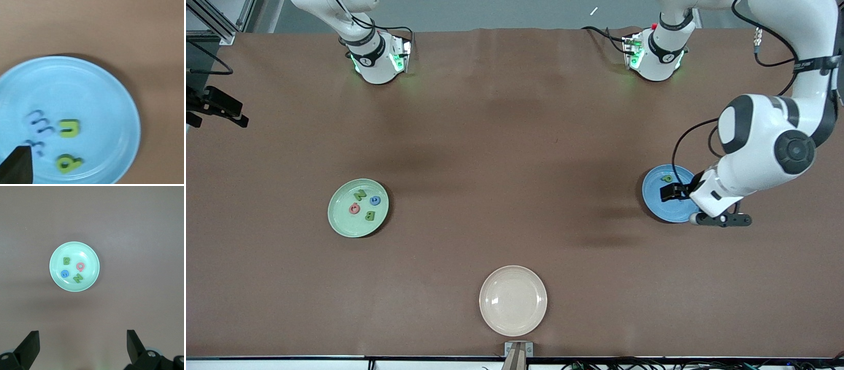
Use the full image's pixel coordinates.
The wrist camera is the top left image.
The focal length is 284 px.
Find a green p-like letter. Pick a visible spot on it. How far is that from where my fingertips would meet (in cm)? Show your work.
Where the fingertips would meet: at (114, 163), depth ≈ 16.4 cm
Green p-like letter: at (68, 163), depth ≈ 38.8 cm
Ahead = object depth - fingertip depth = 38.8 - 16.4 = 22.4 cm
Right of the fingertips ≈ -7.8 cm
Down from the fingertips ≈ 8.5 cm
Total distance = √(ahead² + right² + down²) = √(22.4² + (-7.8)² + 8.5²) = 25.2 cm
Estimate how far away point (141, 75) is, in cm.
37.2
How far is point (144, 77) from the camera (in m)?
0.372
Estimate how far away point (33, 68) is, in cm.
34.9
